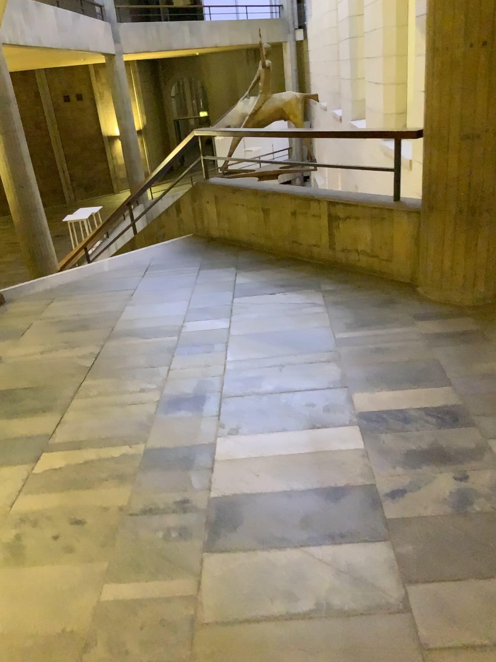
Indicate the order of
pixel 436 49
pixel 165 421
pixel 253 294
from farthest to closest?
pixel 253 294
pixel 436 49
pixel 165 421

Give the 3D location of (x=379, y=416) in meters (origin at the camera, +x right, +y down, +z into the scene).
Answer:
(0.56, 0.39, 2.33)

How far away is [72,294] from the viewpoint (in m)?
4.17

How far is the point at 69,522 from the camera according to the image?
1959 mm

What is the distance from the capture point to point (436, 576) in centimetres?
159

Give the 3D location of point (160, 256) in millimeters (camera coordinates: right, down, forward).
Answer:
(-760, -594, 4820)

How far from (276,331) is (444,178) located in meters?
1.25

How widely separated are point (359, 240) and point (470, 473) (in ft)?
7.10

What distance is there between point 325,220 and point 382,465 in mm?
2345

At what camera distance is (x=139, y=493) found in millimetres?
2053

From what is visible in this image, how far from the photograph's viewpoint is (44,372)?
3.04 meters

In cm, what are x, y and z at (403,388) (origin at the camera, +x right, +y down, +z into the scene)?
(71, 29, 250)

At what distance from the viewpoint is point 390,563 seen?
5.40 ft

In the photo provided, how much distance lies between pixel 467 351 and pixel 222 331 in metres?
1.36

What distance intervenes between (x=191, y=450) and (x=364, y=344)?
1161mm

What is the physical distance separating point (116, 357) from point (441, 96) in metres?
2.24

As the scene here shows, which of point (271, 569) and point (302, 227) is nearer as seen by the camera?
point (271, 569)

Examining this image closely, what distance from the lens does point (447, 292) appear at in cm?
324

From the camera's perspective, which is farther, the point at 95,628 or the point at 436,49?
the point at 436,49

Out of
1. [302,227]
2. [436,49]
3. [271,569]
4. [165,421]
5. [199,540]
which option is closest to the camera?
[271,569]

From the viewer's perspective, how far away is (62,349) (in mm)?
3301

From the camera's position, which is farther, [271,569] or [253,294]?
[253,294]

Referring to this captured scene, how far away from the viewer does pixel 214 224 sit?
498 cm
